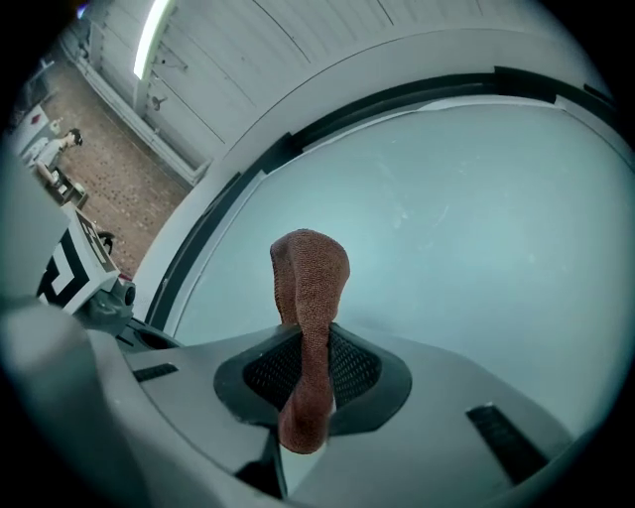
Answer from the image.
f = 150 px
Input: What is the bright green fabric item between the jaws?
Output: It's reddish-brown, not green; it looks like a sock.
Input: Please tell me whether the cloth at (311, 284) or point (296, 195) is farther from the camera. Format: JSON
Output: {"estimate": "point (296, 195)"}
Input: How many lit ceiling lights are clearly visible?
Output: One.
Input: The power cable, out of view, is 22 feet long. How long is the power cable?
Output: 22 feet.
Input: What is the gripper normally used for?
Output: Grasping and holding objects.
